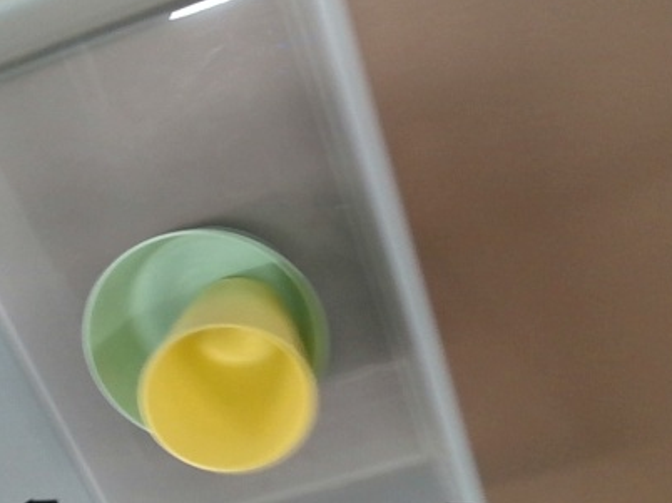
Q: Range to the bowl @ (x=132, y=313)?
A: The depth is 35.6 centimetres.
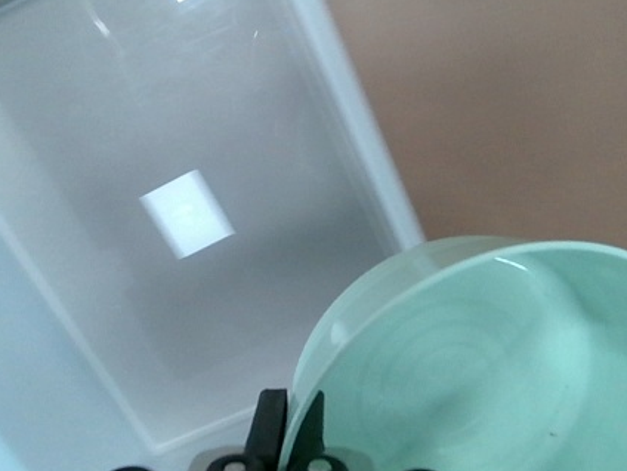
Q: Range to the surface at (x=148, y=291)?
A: The depth is 36.5 centimetres.
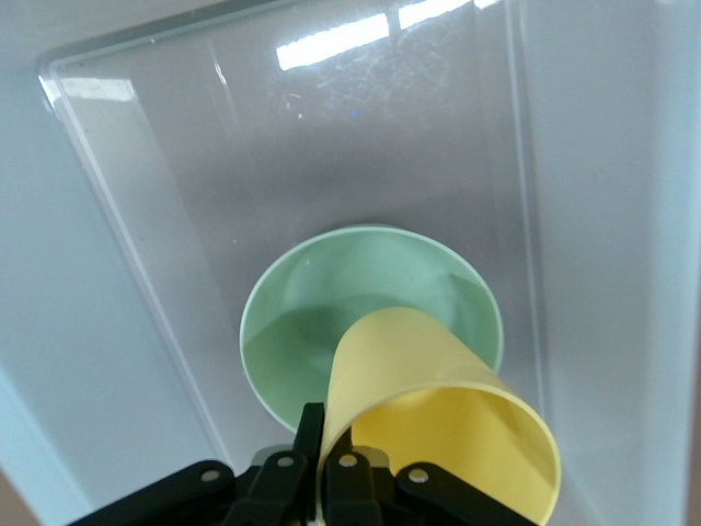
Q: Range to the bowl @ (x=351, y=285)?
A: The depth is 22.7 centimetres.
